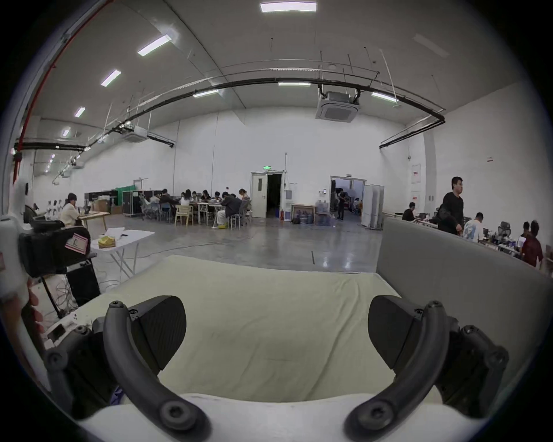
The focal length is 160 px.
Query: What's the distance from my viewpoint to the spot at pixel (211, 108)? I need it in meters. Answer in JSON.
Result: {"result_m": 6.35}
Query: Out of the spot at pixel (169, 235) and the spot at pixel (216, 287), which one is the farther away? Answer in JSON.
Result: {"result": "spot at pixel (169, 235)"}
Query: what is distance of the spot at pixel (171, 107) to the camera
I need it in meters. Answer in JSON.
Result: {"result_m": 5.44}
